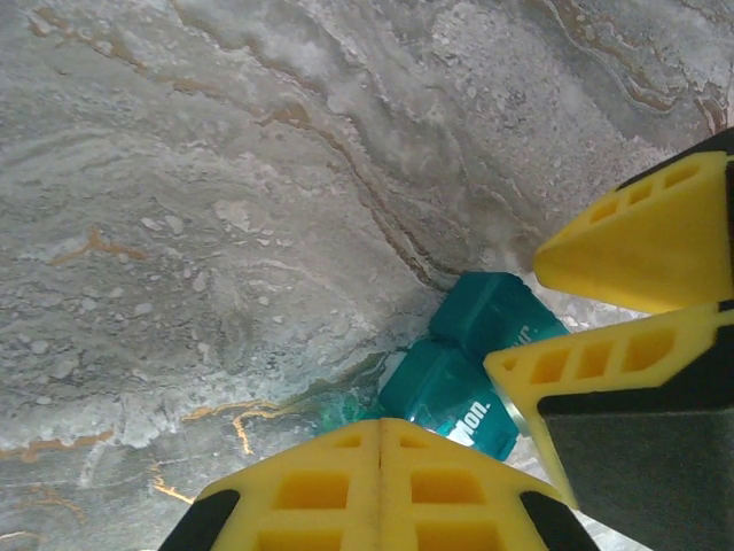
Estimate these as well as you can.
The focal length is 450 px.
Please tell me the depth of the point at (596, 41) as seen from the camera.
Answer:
About 18.0 cm.
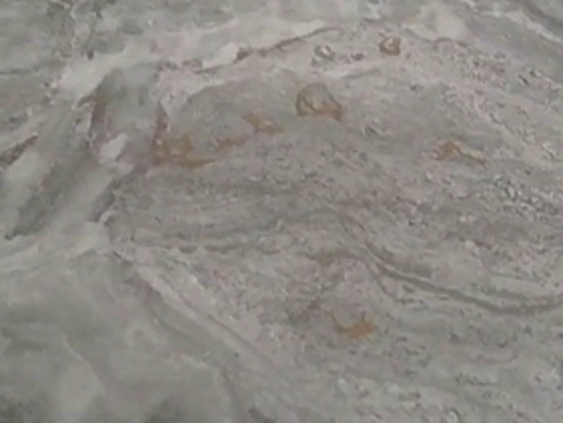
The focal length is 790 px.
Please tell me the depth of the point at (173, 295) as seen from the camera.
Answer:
About 19.3 cm.
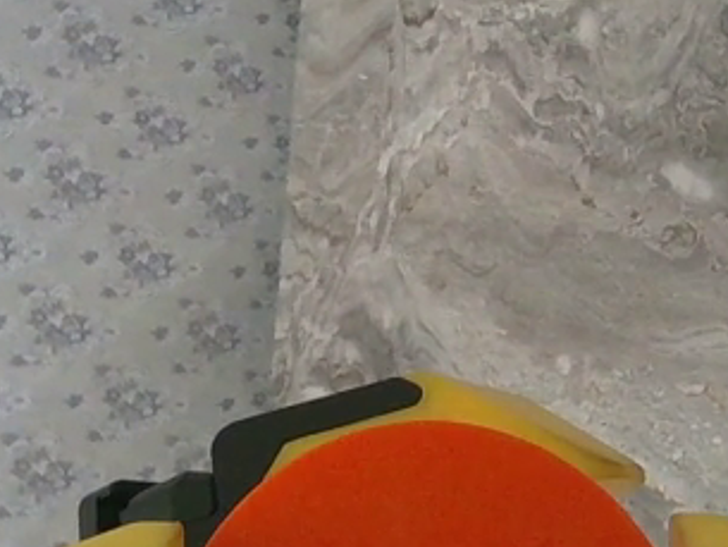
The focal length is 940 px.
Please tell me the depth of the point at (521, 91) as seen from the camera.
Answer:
About 51.6 cm.
